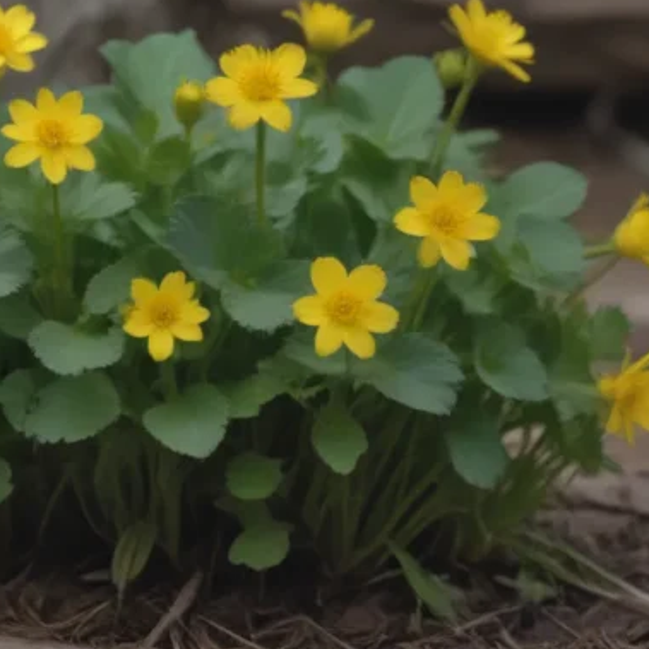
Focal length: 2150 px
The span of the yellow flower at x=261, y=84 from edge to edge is 0.027 meters.
